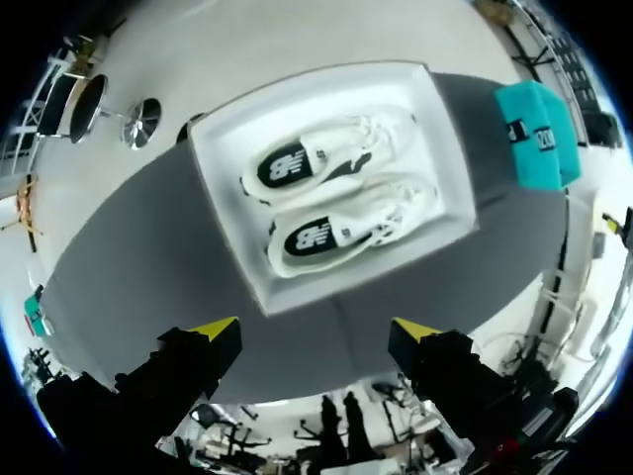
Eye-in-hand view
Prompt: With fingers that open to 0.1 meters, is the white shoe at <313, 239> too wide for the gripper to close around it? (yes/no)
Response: no

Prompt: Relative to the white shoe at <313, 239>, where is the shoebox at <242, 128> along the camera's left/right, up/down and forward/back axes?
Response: 0.118 meters left / 0.187 meters up / 0.021 meters back

